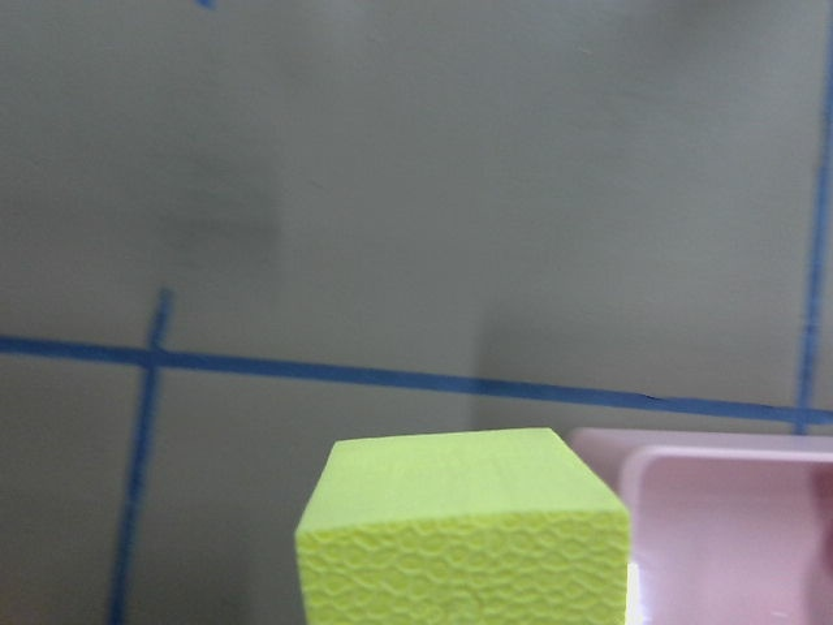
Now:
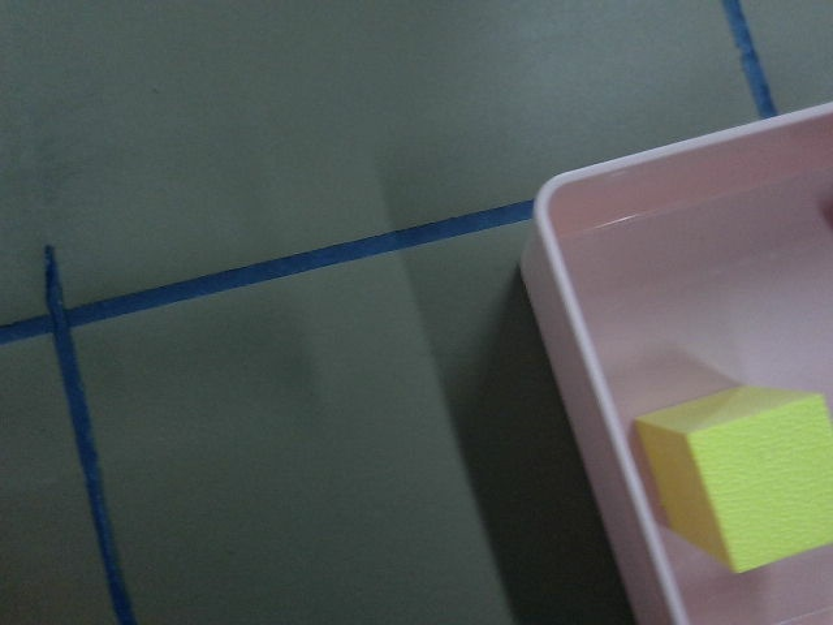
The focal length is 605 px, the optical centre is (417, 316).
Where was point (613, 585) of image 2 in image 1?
out of view
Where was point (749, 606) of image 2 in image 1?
out of view
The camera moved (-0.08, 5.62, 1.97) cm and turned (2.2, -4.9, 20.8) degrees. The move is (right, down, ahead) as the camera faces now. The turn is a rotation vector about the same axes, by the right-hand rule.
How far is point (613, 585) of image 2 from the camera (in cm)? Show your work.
In image 1: out of view, so can't triangulate
Depth ≈ 31.2 cm
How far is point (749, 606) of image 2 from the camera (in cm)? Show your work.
In image 1: out of view, so can't triangulate
Depth ≈ 31.2 cm
